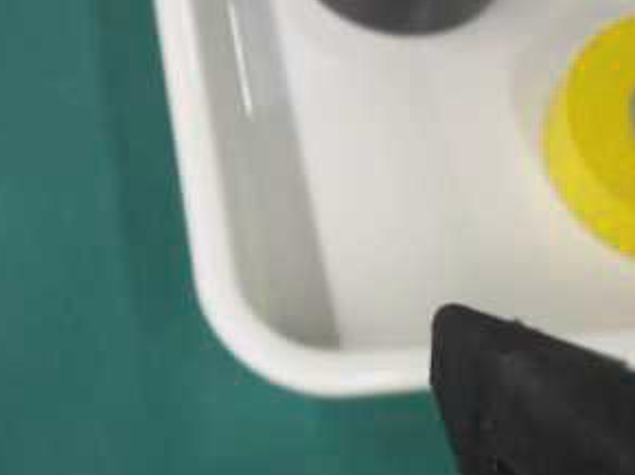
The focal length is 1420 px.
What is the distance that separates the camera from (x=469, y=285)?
386mm

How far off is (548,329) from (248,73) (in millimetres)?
110

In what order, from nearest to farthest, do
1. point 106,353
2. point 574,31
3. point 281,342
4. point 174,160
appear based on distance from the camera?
point 281,342 → point 106,353 → point 174,160 → point 574,31

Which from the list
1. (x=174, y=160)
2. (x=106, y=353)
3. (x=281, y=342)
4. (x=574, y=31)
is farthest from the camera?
(x=574, y=31)

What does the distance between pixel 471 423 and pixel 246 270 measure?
19.9 centimetres

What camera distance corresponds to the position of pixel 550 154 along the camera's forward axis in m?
0.404

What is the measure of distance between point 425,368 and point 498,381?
0.197 meters

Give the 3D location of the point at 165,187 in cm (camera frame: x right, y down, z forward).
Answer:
(-4.1, -1.4, 38.4)

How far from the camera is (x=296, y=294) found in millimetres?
375

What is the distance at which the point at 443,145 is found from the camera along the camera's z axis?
0.407m

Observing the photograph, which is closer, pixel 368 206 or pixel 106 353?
pixel 106 353

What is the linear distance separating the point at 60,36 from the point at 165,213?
0.210ft

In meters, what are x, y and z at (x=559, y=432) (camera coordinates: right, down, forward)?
(0.019, 0.016, 0.116)

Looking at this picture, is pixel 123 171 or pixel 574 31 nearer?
pixel 123 171

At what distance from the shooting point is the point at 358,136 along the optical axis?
1.321ft

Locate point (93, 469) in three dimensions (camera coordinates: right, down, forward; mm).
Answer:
(-54, 56, 341)

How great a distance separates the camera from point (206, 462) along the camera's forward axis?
348mm

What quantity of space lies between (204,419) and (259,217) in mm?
60

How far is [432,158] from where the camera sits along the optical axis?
404mm

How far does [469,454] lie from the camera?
14.2cm

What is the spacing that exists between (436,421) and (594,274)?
0.212ft

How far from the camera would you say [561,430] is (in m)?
0.115
